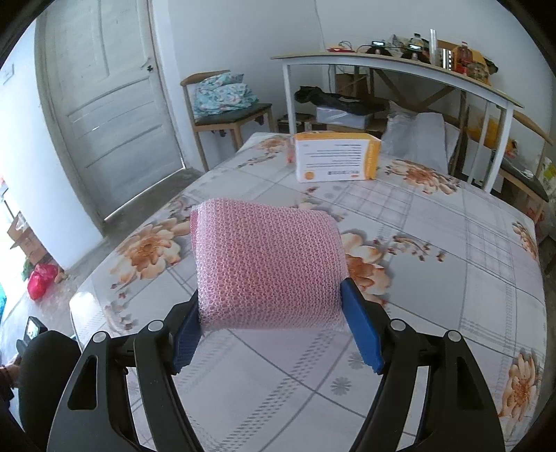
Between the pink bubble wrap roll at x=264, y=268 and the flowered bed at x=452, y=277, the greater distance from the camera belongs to the flowered bed.
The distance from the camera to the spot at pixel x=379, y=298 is 175 millimetres.
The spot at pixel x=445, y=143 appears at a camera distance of 976 millimetres.
